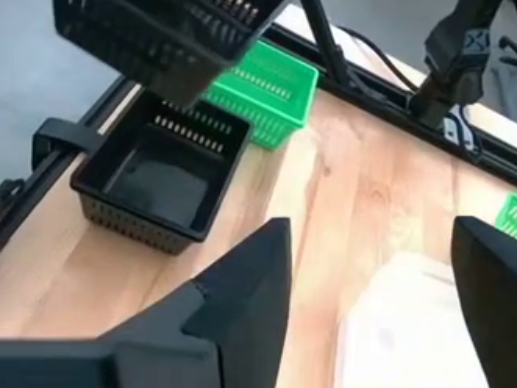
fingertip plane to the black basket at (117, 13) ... 161 mm
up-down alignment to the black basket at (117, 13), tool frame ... up 31 mm
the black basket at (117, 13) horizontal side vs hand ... left
